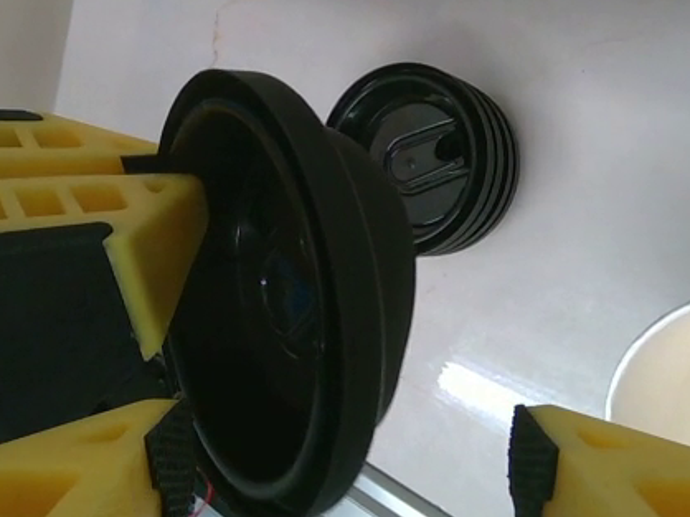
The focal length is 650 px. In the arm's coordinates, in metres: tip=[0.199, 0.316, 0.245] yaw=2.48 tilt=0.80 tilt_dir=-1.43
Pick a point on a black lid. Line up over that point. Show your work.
Black lid: at (443, 142)
Going straight down, the gripper lands at: (667, 303)
Error right in the image ≈ -0.085 m
Error up in the image ≈ 0.072 m
Image right, in the arm's axes = (cos(yaw), sin(yaw)) = (cos(2.48), sin(2.48)) = (-0.789, 0.614)
Image up, in the arm's axes = (-sin(yaw), cos(yaw)) = (-0.614, -0.789)
Move = error right · image right + error up · image up = -0.085 · (-0.789, 0.614) + 0.072 · (-0.614, -0.789) = (0.023, -0.109) m
Target = tip + move = (0.199, 0.316) + (0.023, -0.109) = (0.222, 0.207) m
Length of the move = √(0.023² + (-0.109)²) = 0.111 m
Lined up to begin with (within 0.02 m)? 0.111 ≥ 0.02, so no
